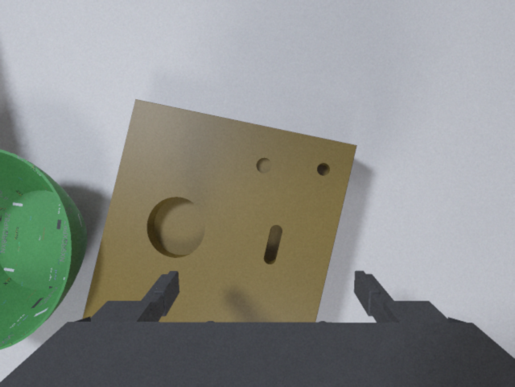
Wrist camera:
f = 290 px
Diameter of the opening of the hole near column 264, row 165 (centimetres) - 1 centimetre
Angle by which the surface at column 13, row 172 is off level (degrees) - 60°
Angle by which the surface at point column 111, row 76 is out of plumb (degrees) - 90°
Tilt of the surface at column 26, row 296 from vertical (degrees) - 34°
